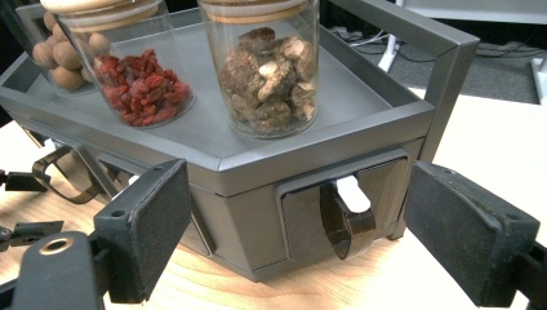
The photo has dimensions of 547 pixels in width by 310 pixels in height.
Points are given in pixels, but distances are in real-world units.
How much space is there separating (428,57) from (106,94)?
190.3 centimetres

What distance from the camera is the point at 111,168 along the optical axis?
19.5 centimetres

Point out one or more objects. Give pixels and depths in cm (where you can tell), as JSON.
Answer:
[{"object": "berry jar", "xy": [145, 83], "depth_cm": 18.4}, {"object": "dark loop handle", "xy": [346, 224]}]

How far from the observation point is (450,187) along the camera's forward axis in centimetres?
7.5

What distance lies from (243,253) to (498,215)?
158 mm

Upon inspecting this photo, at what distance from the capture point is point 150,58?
17.8 cm

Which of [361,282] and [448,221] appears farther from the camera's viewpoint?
[361,282]

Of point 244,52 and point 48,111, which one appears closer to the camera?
point 244,52

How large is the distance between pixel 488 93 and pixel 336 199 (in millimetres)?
1608

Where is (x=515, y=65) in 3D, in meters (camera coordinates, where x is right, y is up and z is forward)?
(1.316, 0.490, 1.505)

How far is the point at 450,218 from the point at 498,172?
0.957 ft

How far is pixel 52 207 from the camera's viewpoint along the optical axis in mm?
336

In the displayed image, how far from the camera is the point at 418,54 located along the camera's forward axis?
5.610 feet

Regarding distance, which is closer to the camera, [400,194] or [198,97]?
[400,194]

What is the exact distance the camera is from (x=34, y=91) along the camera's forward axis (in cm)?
27.3

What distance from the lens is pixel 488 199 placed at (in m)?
0.069

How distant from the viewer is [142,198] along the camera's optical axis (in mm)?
70

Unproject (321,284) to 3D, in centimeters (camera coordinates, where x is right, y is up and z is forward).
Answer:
(4.2, -11.0, 23.7)
